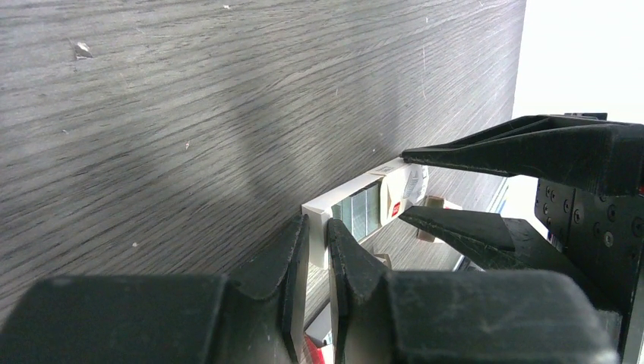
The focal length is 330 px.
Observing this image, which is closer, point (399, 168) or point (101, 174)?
point (101, 174)

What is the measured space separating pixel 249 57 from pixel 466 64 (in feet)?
0.85

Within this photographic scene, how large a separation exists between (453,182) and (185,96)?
30.2 cm

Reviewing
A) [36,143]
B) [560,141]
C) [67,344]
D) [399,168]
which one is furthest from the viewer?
[399,168]

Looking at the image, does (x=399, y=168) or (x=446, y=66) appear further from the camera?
(x=446, y=66)

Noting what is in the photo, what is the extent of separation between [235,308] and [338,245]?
6.5 cm

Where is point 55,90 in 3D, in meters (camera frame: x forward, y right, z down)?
(0.074, -0.061, -0.021)

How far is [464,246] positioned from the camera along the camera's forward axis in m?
0.17

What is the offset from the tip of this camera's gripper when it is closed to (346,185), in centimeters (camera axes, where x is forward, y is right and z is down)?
(2.3, 1.5, -1.7)

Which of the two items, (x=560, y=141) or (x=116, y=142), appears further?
(x=560, y=141)

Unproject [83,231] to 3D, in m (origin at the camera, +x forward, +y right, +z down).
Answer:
(0.083, -0.061, 0.012)

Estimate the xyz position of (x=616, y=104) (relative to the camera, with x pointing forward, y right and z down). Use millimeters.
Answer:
(486, 441, -120)

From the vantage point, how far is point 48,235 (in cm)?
7.8

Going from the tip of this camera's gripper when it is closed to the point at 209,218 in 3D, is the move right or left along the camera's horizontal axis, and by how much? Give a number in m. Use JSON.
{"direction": "left", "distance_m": 0.036}

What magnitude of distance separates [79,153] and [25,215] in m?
0.02

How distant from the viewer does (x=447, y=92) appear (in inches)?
10.95

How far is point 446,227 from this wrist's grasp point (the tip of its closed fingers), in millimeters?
80

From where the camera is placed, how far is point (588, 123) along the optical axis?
14.3 cm

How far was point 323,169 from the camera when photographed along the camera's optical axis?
15.9cm

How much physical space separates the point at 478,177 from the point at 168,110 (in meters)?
0.42

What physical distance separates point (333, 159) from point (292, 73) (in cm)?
4.9

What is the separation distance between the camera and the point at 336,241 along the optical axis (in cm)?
10.8

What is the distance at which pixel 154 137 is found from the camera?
3.67 inches

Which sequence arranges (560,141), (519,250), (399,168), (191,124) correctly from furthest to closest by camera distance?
(399,168) → (519,250) → (560,141) → (191,124)

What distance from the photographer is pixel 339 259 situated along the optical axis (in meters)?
0.09

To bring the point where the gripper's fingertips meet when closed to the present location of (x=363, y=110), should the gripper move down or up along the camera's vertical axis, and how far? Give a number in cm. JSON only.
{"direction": "up", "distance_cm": 5.8}

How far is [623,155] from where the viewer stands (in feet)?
0.33
